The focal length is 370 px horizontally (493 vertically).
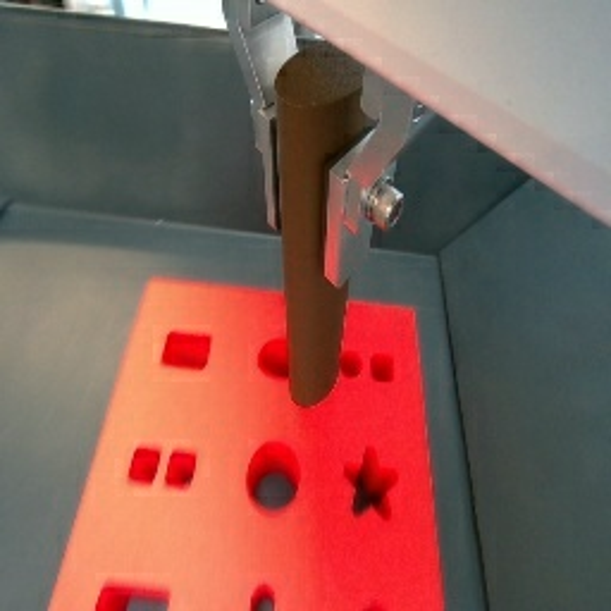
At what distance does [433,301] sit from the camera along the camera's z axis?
0.384 metres

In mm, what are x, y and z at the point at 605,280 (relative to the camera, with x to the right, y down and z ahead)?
(229, -14, 276)

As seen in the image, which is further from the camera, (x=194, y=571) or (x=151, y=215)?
(x=151, y=215)

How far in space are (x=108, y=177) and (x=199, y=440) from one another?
255 mm

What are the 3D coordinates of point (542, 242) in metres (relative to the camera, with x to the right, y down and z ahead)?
(0.214, -0.041, 0.323)

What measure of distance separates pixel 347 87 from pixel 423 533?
213mm

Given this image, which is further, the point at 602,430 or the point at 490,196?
the point at 490,196

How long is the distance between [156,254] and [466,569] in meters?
0.355

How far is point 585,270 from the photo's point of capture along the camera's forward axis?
0.946ft

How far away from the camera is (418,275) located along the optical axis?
399mm

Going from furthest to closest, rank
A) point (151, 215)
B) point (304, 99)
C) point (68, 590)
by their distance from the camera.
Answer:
point (151, 215), point (68, 590), point (304, 99)

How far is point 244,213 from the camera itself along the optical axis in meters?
0.404

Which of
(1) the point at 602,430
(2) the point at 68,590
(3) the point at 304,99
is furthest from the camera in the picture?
(1) the point at 602,430

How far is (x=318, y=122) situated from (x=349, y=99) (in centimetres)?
1.1

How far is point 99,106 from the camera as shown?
354mm

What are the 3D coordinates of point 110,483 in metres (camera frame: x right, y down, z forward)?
(-0.123, 0.088, 0.243)

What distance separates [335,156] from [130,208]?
35.2cm

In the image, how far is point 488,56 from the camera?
0.207 ft

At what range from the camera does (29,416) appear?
31.0 cm

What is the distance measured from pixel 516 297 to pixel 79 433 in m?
0.382

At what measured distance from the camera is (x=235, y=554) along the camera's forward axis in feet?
0.747

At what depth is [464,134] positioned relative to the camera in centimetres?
34.5

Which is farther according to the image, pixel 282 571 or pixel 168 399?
pixel 168 399
